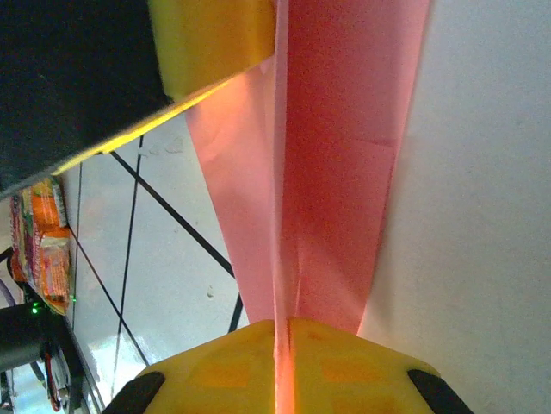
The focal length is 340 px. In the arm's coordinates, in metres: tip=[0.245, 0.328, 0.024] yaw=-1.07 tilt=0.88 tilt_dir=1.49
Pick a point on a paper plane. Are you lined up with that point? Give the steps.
Paper plane: at (336, 129)
Where the gripper would land if lowered vertically: (313, 323)
Error right in the image ≈ 0.012 m
Error up in the image ≈ 0.056 m
Image right, in the arm's axes = (cos(yaw), sin(yaw)) = (cos(-1.07), sin(-1.07)) = (0.480, -0.877)
Image up, in the arm's axes = (-sin(yaw), cos(yaw)) = (0.877, 0.480)
Move = error right × image right + error up × image up = 0.012 × (0.480, -0.877) + 0.056 × (0.877, 0.480) = (0.055, 0.016) m
Goal = tip + move = (0.245, 0.328) + (0.055, 0.016) = (0.300, 0.344) m
Length of the move = √(0.055² + 0.016²) = 0.057 m
Lined up (within 0.02 m)? 0.057 ≥ 0.02, so no
